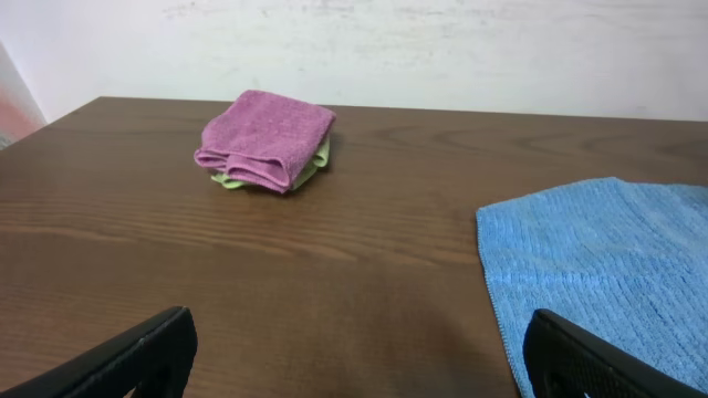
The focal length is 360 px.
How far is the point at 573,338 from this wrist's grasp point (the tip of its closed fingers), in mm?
51

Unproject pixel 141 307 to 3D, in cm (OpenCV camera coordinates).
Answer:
(-17.4, 8.7, 28.7)

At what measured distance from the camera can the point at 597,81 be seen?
559 mm

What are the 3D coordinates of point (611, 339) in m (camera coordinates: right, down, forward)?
(0.185, 0.102, 0.259)

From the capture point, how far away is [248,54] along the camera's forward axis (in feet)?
1.990

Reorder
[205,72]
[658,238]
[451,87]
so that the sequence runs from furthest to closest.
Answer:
[205,72]
[451,87]
[658,238]

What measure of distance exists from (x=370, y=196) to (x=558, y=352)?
13.01 inches

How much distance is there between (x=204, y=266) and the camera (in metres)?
0.323

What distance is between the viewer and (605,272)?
1.021 ft

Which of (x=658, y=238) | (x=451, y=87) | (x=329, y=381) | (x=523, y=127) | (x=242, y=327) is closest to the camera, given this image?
(x=329, y=381)

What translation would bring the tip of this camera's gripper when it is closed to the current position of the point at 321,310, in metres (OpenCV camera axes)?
(-0.027, 0.054, 0.190)

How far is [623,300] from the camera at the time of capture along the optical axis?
0.288 m

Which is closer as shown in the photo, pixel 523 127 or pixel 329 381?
pixel 329 381

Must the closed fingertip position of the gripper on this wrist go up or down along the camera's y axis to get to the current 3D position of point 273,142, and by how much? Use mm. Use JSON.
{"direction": "up", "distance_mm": 97}

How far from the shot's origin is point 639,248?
1.100 feet

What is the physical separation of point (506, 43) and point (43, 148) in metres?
0.695

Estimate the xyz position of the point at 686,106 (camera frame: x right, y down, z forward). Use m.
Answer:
(0.521, -0.147, 0.562)

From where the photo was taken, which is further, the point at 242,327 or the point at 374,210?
the point at 374,210

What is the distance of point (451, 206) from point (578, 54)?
0.359 meters

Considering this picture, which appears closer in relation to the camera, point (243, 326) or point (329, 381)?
point (329, 381)

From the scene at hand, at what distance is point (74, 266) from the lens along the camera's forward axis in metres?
0.323

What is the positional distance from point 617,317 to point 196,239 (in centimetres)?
37.2

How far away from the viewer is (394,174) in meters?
0.442

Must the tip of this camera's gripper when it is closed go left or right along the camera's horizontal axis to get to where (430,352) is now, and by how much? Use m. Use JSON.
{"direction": "right", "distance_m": 0.054}

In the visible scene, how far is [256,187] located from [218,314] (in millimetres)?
174

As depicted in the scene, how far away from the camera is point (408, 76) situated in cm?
59.4

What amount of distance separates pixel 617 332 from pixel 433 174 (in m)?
0.243
